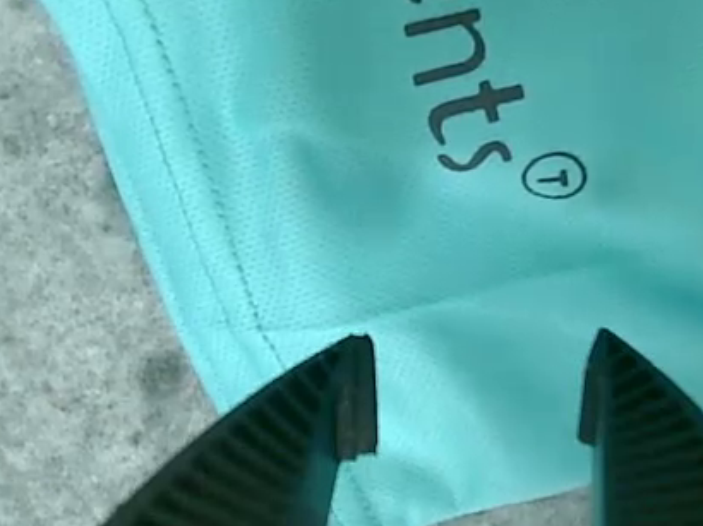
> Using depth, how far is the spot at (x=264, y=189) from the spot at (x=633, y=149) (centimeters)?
roughly 7.1 cm
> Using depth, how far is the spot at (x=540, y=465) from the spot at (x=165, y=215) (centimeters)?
roughly 9.5 cm
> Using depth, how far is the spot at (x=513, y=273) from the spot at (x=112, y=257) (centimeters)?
roughly 8.3 cm
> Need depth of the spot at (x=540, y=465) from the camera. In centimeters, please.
roughly 16.6 cm
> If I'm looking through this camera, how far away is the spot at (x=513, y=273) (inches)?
roughly 6.0 in
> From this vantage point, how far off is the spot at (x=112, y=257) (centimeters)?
roughly 16.6 cm
